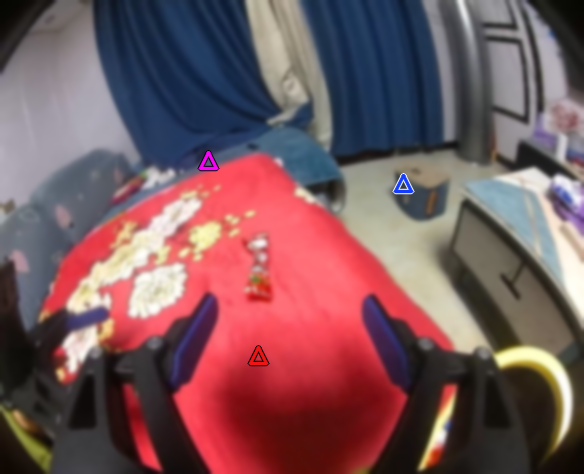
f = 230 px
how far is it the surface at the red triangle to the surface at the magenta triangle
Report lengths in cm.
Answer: About 127.3 cm
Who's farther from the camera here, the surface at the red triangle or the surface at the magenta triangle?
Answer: The surface at the magenta triangle
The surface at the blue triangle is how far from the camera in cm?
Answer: About 108.2 cm
